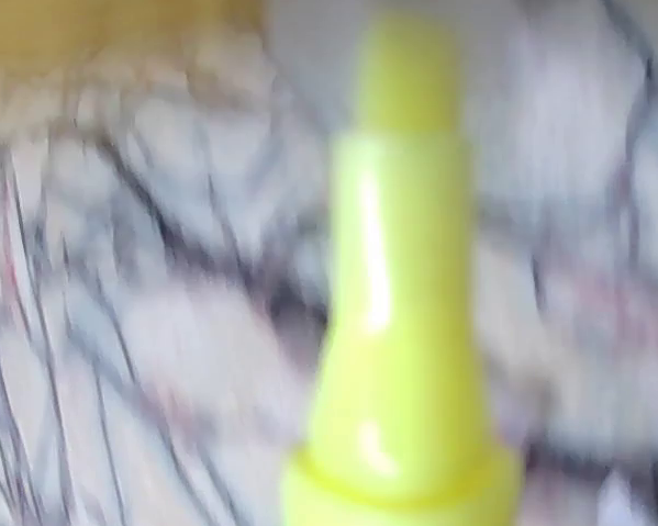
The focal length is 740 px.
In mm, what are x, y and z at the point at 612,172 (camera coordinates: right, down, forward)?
(76, -25, 188)

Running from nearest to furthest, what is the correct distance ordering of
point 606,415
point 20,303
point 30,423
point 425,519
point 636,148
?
point 425,519
point 606,415
point 636,148
point 30,423
point 20,303

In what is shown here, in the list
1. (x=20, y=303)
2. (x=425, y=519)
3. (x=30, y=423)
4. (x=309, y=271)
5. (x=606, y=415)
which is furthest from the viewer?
(x=20, y=303)

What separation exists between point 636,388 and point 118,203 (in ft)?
0.685

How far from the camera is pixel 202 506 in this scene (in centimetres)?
21.7

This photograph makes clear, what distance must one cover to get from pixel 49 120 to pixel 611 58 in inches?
10.45

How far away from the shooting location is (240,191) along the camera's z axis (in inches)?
10.06

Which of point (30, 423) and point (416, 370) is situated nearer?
point (416, 370)

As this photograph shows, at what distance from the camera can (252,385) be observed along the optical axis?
0.731 feet

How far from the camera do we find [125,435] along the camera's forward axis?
24.3cm

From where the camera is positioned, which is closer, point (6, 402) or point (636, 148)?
point (636, 148)

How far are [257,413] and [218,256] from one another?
59 mm

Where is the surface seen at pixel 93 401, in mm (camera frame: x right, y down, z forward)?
(-87, 49, 258)

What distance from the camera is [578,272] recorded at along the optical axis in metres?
0.183

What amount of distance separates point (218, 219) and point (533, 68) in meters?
0.117

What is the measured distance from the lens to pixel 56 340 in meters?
0.281

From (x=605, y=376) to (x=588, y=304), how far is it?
0.019 meters

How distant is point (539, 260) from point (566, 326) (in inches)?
0.79

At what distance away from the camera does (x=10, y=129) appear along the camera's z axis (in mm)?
368

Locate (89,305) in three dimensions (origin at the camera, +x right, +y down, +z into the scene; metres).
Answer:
(-0.094, 0.015, 0.277)

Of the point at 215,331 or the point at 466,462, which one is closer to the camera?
the point at 466,462

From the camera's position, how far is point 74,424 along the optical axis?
259 millimetres

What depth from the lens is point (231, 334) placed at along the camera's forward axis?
23.5 cm
